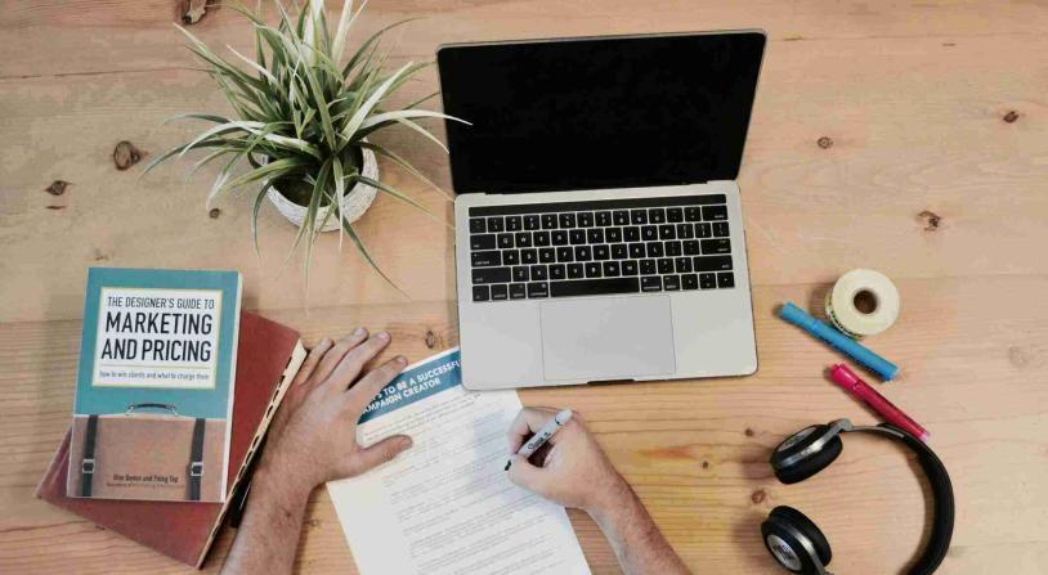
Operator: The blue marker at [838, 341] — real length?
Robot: 0.13 meters
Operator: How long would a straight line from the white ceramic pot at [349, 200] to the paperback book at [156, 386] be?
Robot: 0.26 meters
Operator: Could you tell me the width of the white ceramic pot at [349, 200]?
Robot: 0.10 meters
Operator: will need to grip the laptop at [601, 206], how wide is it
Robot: 0.29 meters
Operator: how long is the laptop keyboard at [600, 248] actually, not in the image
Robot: 0.26 meters
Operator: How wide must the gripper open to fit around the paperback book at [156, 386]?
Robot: 0.15 meters
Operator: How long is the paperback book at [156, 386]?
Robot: 0.23 meters
